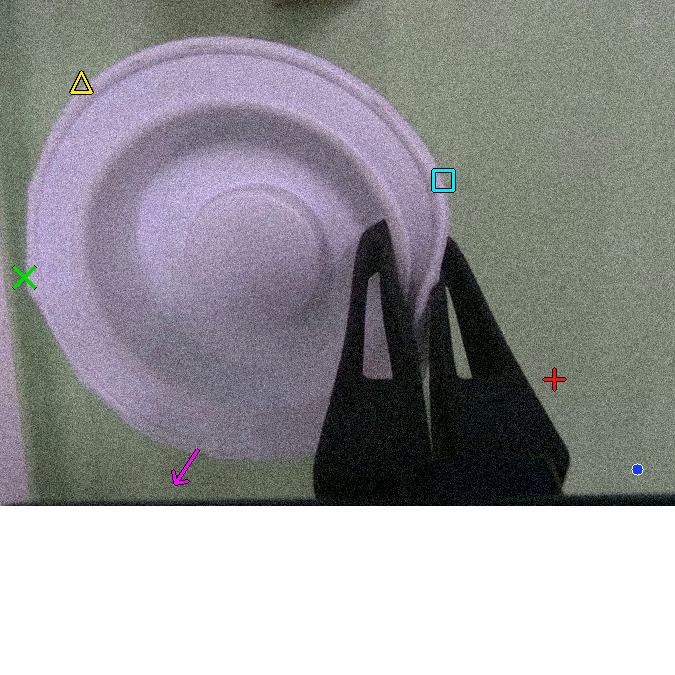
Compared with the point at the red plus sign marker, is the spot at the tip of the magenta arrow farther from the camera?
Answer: Yes
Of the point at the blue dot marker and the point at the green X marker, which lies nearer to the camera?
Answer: The point at the blue dot marker, it seems.
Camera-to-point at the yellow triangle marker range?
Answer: Roughly 16.2 centimeters.
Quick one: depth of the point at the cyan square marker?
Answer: Around 14.2 centimeters.
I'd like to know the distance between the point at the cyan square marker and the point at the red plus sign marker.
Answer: They're about 7.5 centimeters apart.
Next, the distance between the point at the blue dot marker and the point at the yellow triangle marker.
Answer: I get 23.0 centimeters.
